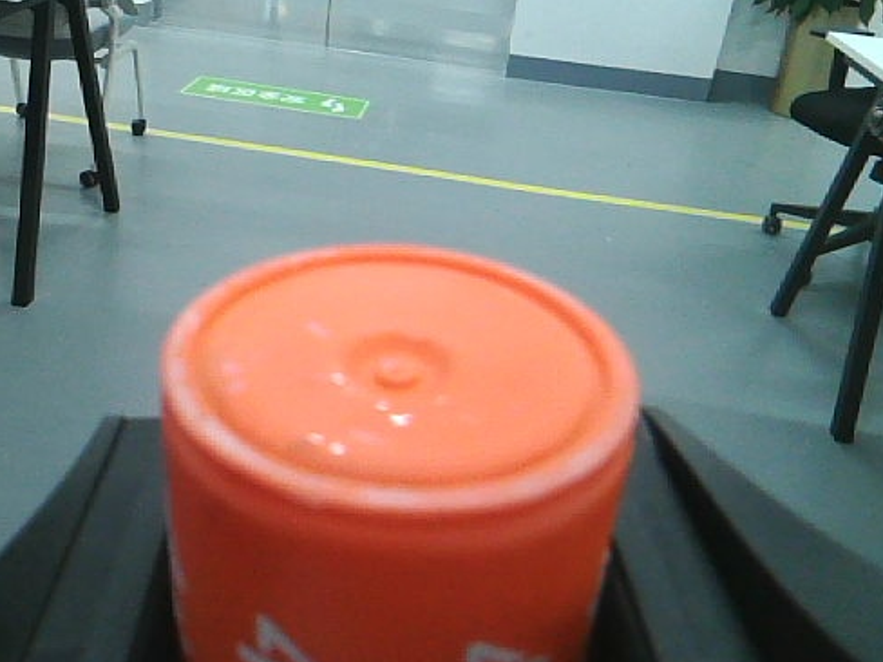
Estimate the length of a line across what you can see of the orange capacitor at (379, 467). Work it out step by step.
Actual size ≈ 4.0 cm
Endpoints: (165, 467), (628, 467)
Apparent size = 628 - 165 = 463 px
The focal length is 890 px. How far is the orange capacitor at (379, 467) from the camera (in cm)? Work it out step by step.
Distance = focal length · actual size / apparent size = 890 · 4.0 / 463 = 7.7 cm
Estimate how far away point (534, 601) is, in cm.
7.4
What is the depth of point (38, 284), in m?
2.222
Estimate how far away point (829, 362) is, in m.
2.196
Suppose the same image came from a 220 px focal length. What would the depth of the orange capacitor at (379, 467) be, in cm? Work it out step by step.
Distance = focal length · actual size / apparent size = 220 · 4.0 / 463 = 1.9 cm
